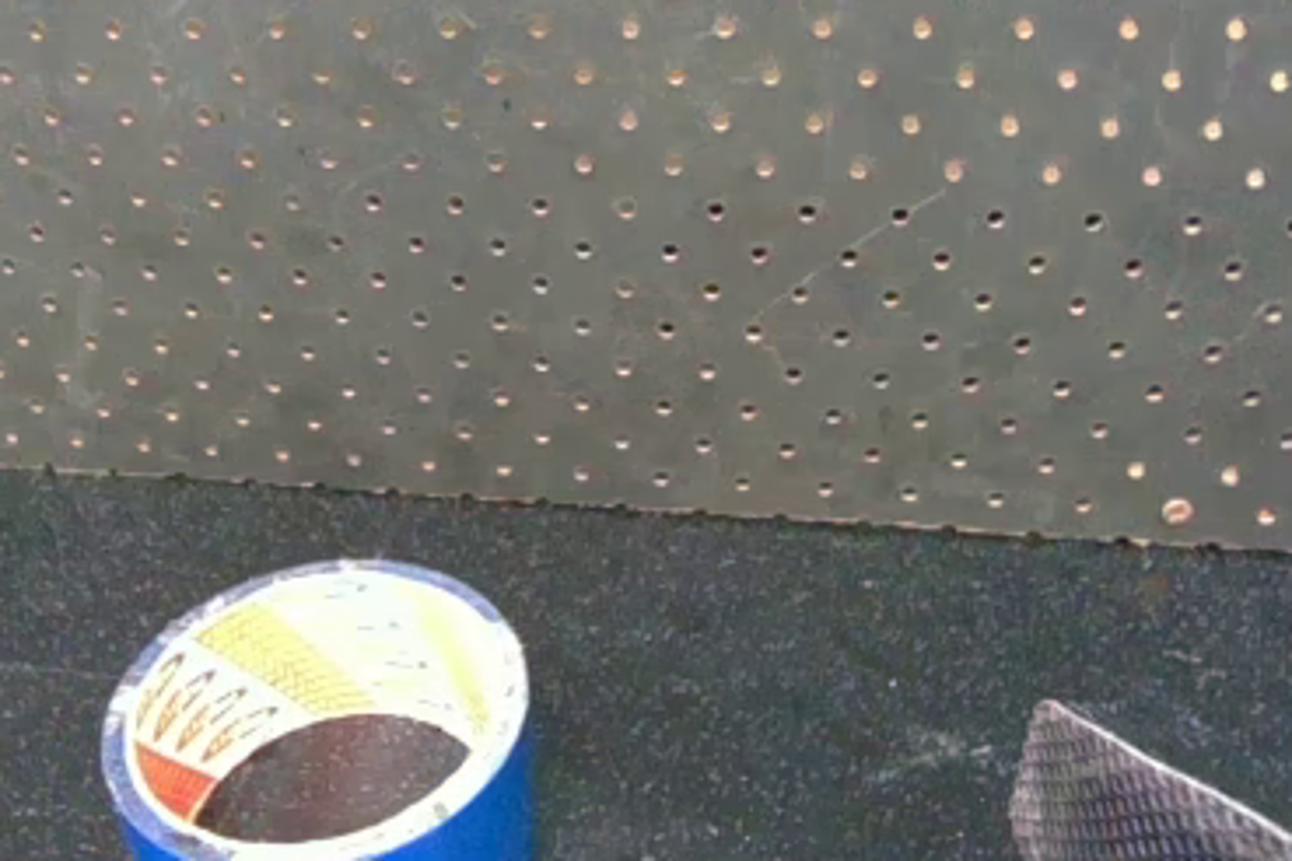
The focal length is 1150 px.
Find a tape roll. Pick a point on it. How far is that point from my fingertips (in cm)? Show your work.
Where the fingertips would meet: at (494, 727), depth ≈ 9.9 cm
Tape roll: at (313, 733), depth ≈ 30.3 cm
Forward = object depth - fingertip depth = 30.3 - 9.9 = 20.4 cm
Right of the fingertips ≈ -4.7 cm
Down from the fingertips ≈ 6.4 cm
Straight-line distance = √(forward² + right² + down²) = √(20.4² + (-4.7)² + 6.4²) = 21.9 cm
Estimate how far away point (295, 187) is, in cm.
35.3
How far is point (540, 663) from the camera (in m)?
0.323
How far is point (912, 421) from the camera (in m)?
0.348
